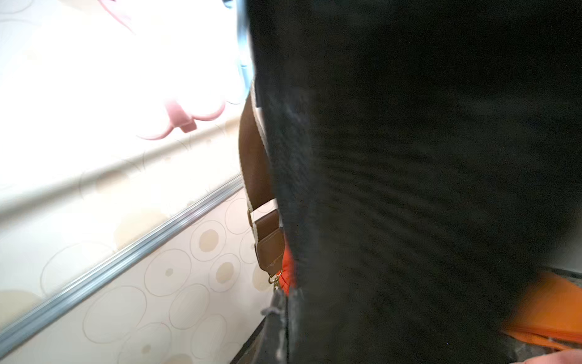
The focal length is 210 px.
Weighing point column 203, row 142 against point column 126, row 99 for camera distance, the nearer is point column 126, row 99.
The depth at point column 289, row 343 is 68 mm.
The distance from point column 203, row 142 to point column 126, row 99 is 174 mm.
In this image, the depth of point column 46, row 323 is roughly 337 mm.
